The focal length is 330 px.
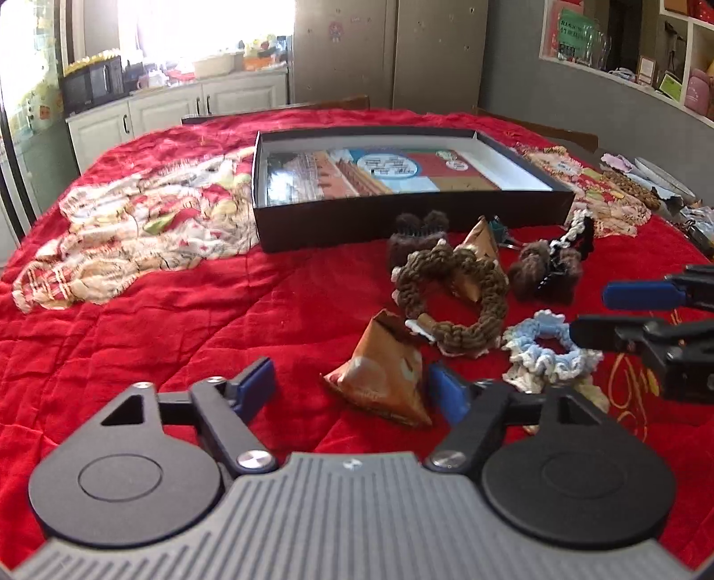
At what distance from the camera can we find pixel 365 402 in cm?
13.5

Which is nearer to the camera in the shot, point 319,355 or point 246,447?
point 246,447

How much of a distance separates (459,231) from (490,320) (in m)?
0.129

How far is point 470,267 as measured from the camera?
19.2cm

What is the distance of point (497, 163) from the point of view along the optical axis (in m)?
0.408

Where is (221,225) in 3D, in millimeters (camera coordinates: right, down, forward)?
(-119, -52, 278)

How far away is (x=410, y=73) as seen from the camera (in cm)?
127.7

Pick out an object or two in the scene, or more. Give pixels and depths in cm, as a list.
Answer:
- brown paper pyramid packet (383, 379): 13.3 cm
- brown scrunchie (450, 303): 21.0 cm
- red cloth (156, 321): 19.1 cm

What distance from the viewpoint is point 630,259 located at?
27.1 cm

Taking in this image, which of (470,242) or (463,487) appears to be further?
(470,242)

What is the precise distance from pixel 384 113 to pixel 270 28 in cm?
162.2

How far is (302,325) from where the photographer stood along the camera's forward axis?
7.78 inches

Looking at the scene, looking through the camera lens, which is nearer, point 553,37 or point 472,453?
point 472,453

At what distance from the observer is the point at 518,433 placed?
0.457ft

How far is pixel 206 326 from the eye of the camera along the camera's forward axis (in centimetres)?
19.1

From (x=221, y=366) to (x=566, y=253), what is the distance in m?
0.243

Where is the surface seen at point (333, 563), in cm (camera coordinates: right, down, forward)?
(-0.3, 4.0, 3.5)

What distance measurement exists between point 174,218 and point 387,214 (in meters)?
0.205
